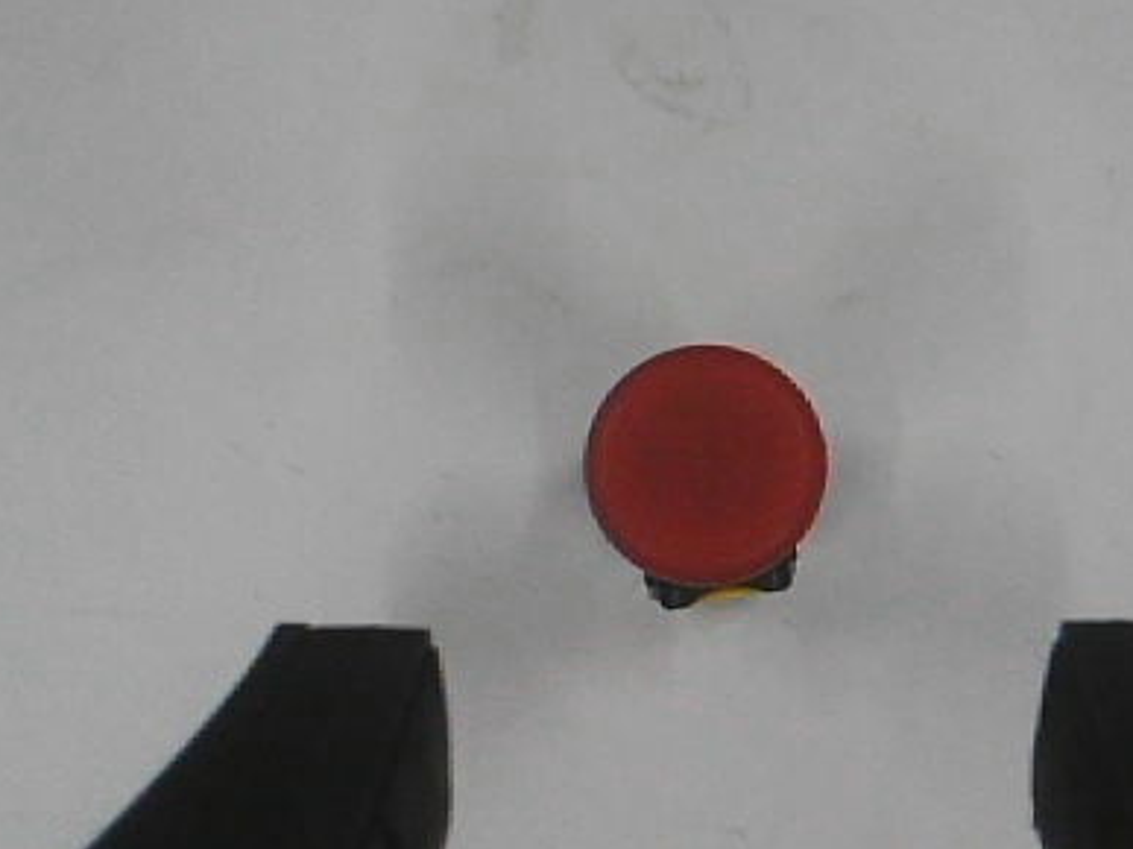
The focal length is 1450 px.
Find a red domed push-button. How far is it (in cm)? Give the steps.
Location: (707, 449)
Edge pixels: (686, 346), (727, 586)
Size in pixels = √((727 − 686)² + (586 − 346)²) = 243 px
Real size ≈ 3.9 cm
Distance = focal length × real size / size in pixels = 1450 × 3.9 / 243 = 23.3 cm
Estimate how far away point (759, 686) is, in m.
0.30
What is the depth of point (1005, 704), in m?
0.30
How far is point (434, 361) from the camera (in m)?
0.31
